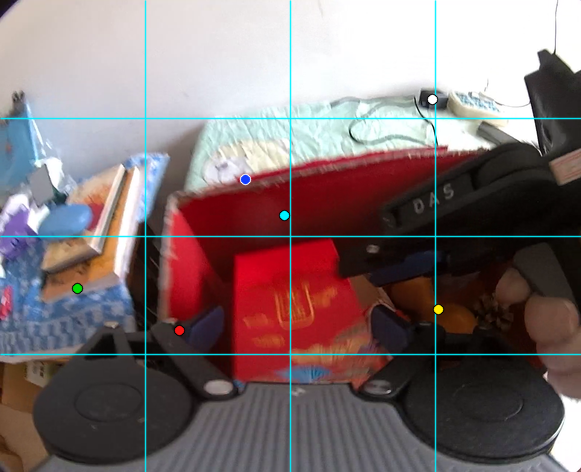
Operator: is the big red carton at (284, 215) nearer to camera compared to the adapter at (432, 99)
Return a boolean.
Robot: True
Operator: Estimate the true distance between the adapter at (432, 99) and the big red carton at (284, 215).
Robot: 505 mm.
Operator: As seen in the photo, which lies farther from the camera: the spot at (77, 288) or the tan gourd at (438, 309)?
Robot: The spot at (77, 288).
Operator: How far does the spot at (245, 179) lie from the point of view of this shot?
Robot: 193 mm.
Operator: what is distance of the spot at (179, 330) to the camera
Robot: 97 mm.
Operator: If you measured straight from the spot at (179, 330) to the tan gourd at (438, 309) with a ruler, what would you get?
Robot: 196 mm.
